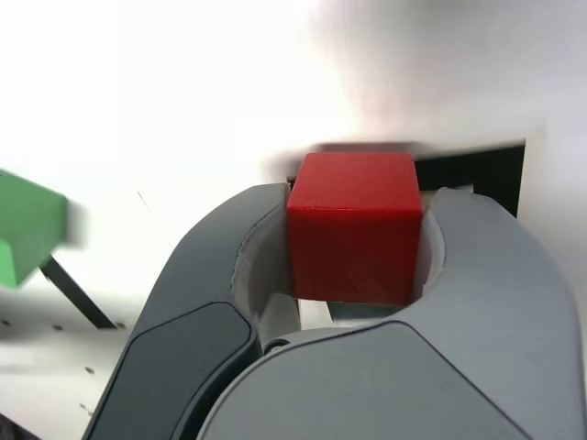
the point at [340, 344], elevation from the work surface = 10.4 cm
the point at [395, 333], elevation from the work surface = 10.1 cm
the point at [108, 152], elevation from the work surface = 0.0 cm
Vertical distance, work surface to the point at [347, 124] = 0.0 cm
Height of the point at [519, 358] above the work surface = 10.4 cm
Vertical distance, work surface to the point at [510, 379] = 10.8 cm
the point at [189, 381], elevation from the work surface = 11.2 cm
